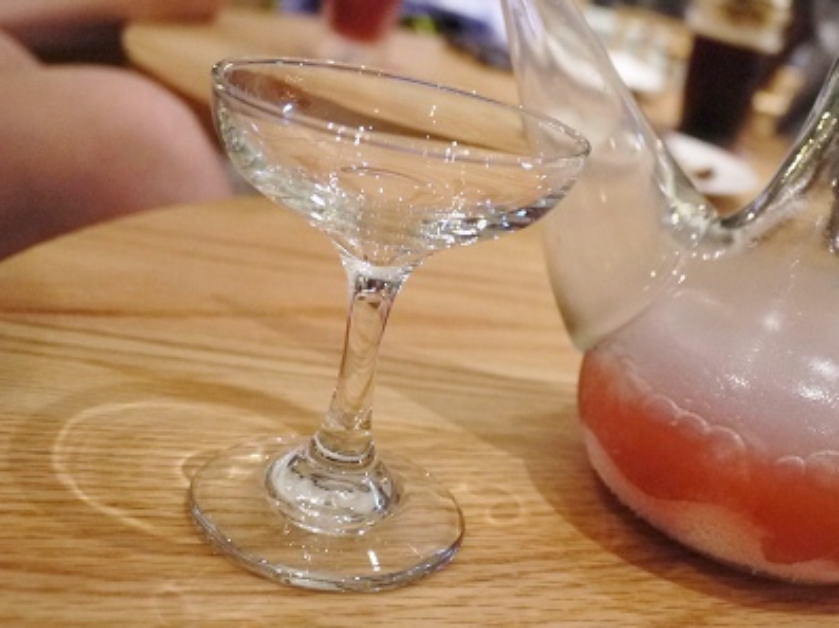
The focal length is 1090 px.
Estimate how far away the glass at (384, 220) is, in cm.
28.0
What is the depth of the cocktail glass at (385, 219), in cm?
28.0
